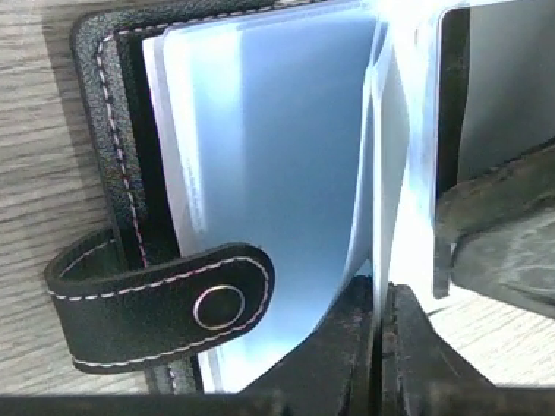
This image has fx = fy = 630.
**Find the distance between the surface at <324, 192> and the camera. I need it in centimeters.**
roughly 15.1 cm

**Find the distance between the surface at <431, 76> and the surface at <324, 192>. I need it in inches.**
roughly 1.5 in

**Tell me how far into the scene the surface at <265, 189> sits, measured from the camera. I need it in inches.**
roughly 5.6 in

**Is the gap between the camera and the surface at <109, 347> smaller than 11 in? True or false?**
true

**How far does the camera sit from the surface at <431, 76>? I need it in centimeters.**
roughly 15.3 cm

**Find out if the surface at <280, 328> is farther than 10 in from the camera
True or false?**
false

